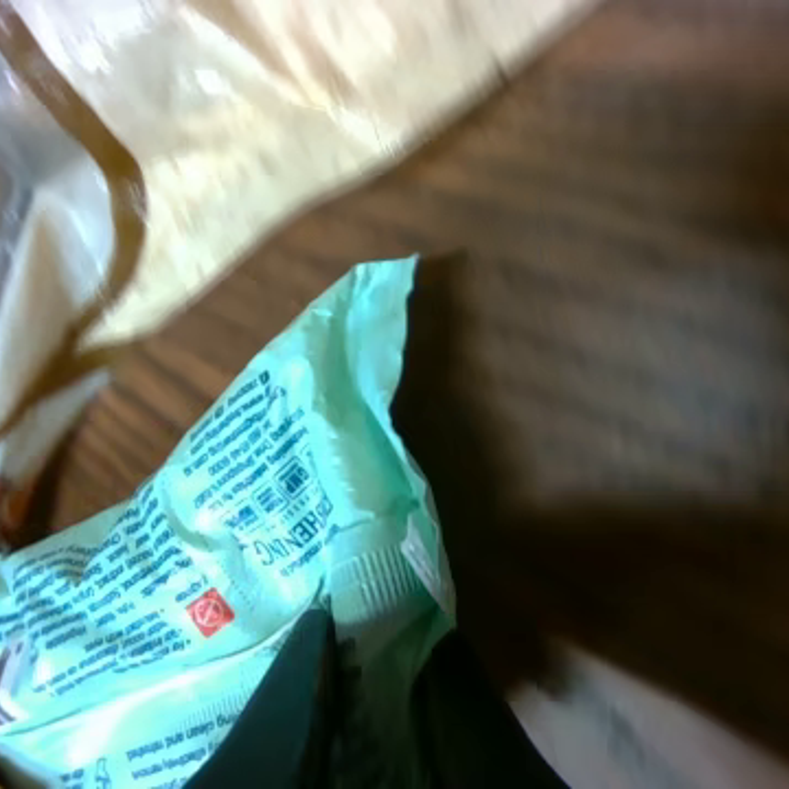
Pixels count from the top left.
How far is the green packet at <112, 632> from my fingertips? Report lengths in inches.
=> Estimated at 1.8 inches.
